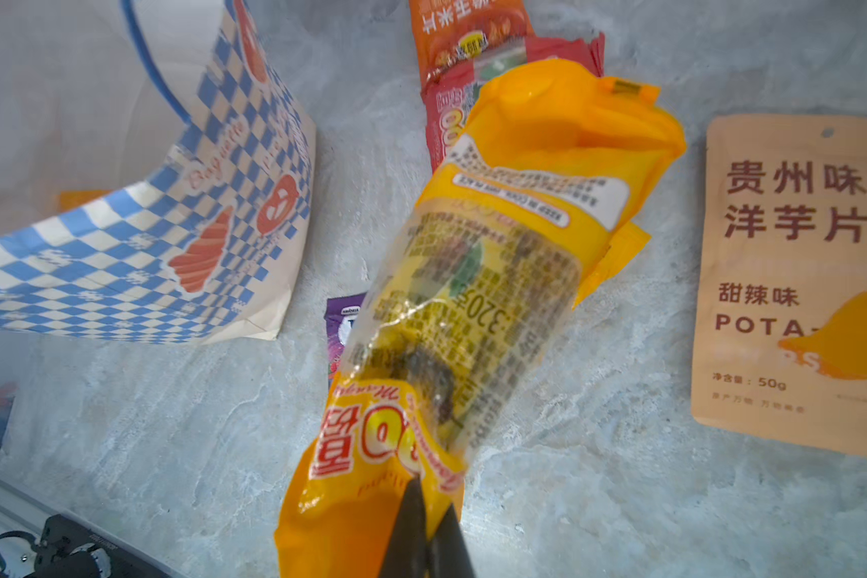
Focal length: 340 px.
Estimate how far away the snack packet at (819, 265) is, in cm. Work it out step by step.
Physical size ≈ 25.4 cm
Edges: (813, 446), (825, 116)
Apparent size = √((825 − 813)² + (446 − 116)²) = 330 px
Depth = focal length × physical size ÷ apparent size = 340 × 25.4 ÷ 330 = 26.2 cm
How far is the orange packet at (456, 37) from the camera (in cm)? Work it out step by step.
Physical size ≈ 12.1 cm
Edges: (416, 44), (531, 26)
Apparent size = √((531 − 416)² + (44 − 26)²) = 116 px
Depth = focal length × physical size ÷ apparent size = 340 × 12.1 ÷ 116 = 35.5 cm
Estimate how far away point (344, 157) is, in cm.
41.7
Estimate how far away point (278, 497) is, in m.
0.391
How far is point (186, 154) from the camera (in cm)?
19.3
